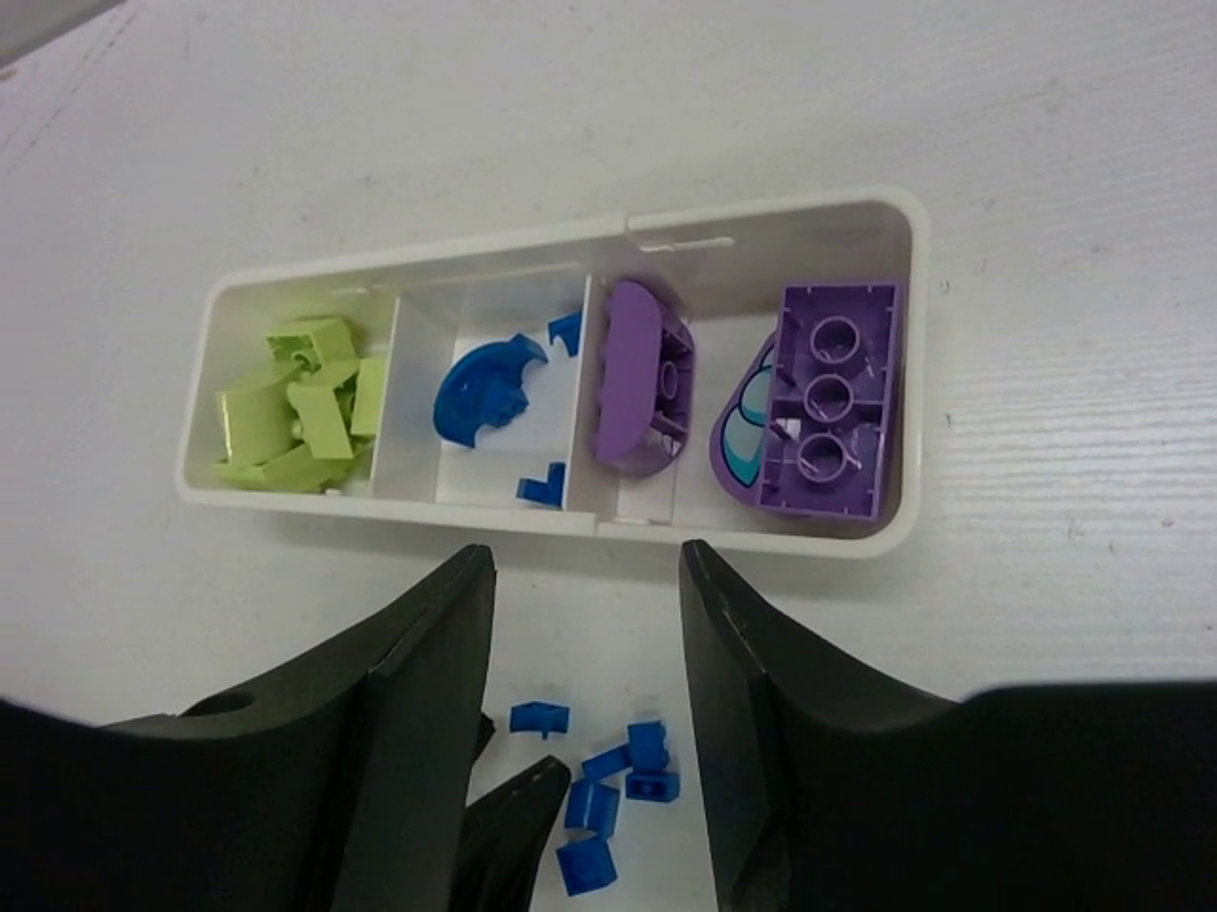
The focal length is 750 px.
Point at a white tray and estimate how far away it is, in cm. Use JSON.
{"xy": [428, 303], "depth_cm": 30.1}
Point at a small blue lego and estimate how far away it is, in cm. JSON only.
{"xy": [584, 863], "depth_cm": 25.8}
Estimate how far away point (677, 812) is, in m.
0.254
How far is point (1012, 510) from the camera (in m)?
0.224
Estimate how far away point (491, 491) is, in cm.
30.5
